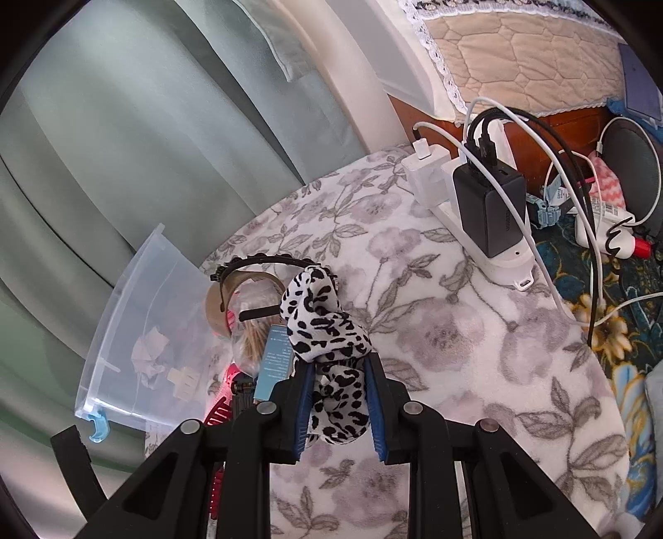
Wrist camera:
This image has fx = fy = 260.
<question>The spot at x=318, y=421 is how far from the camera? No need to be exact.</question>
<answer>The depth is 10 centimeters.</answer>
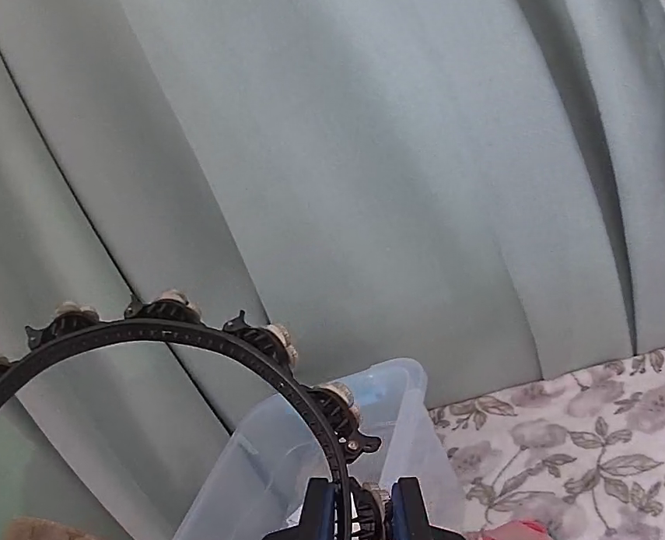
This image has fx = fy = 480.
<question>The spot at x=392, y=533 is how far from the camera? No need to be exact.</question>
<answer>The depth is 10 centimeters.</answer>
